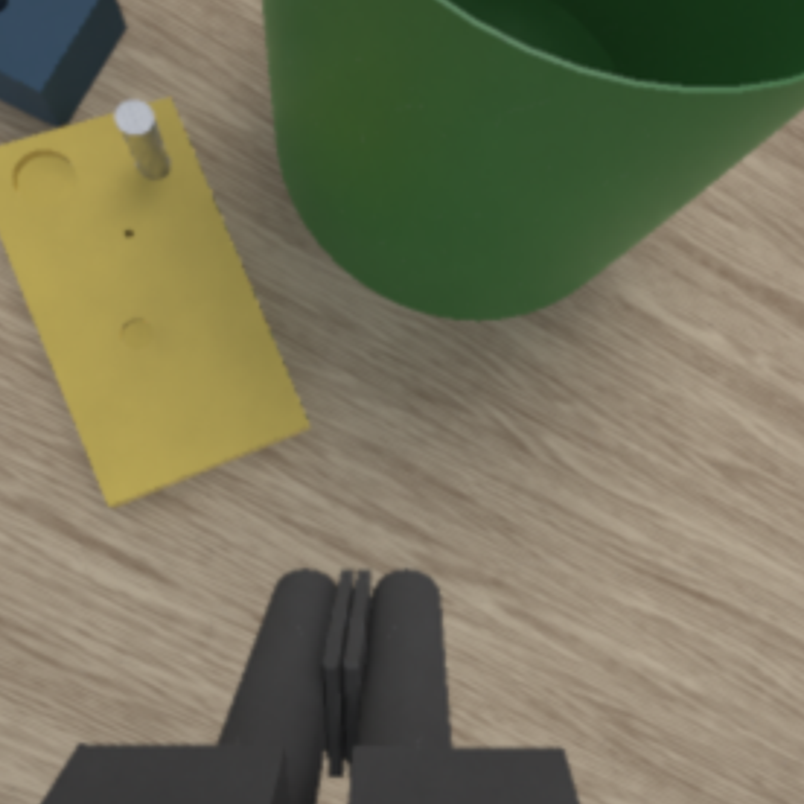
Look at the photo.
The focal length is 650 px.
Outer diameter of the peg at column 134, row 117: 1.6 cm
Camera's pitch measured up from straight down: 14 degrees
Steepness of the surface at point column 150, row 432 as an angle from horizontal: 0 degrees
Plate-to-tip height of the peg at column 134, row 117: 3.9 cm
